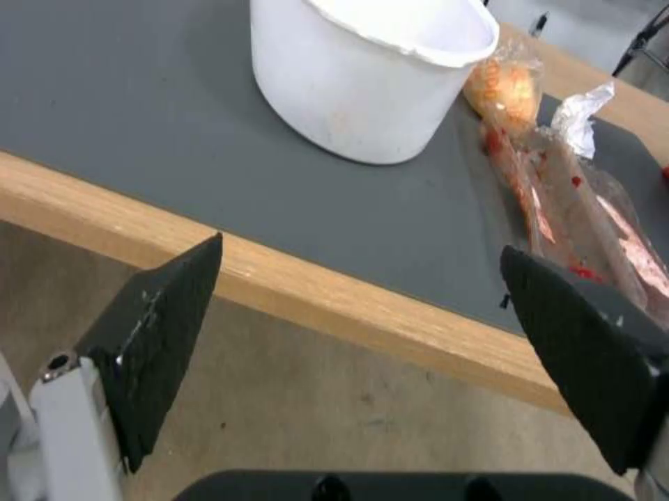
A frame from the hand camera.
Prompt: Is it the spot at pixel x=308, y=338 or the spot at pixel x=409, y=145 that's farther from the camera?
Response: The spot at pixel x=308, y=338

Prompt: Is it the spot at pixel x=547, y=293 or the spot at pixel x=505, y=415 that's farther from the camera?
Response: The spot at pixel x=505, y=415

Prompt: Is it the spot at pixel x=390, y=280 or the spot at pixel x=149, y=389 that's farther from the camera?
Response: The spot at pixel x=390, y=280

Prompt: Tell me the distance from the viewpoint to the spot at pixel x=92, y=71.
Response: Approximately 26.2 cm

